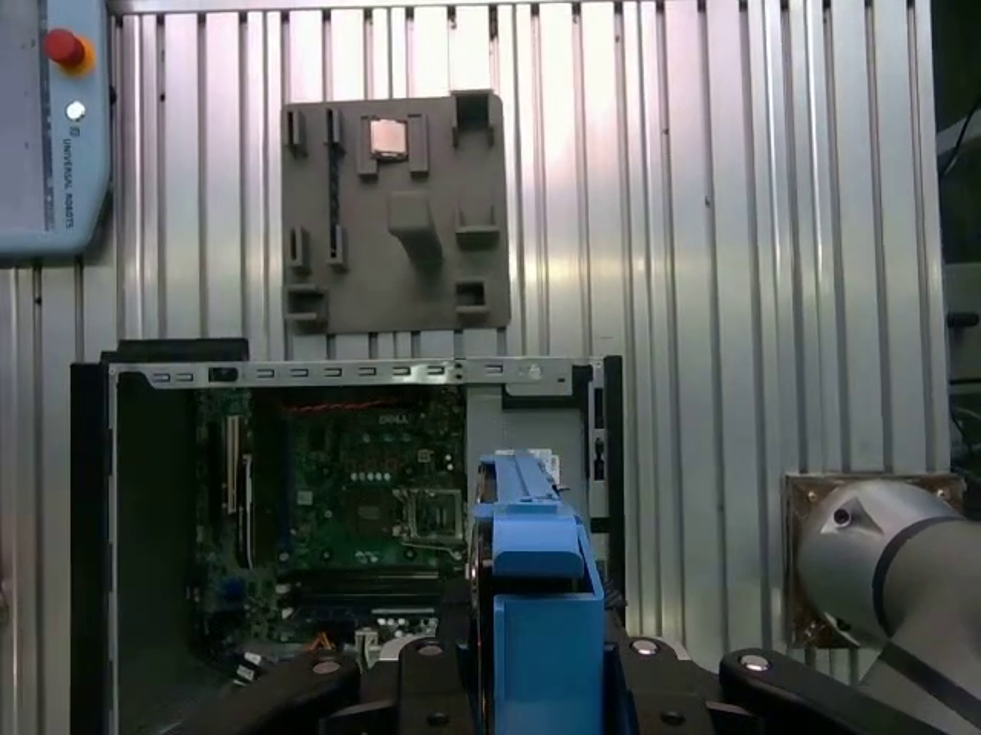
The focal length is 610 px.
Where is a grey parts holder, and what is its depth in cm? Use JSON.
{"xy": [359, 210], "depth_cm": 56.4}
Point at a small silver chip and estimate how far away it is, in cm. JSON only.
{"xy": [390, 146], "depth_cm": 55.7}
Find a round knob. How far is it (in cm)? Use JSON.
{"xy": [63, 46], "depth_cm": 51.9}
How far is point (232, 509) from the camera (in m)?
0.53
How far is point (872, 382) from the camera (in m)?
0.57
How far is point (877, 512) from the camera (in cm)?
50.0
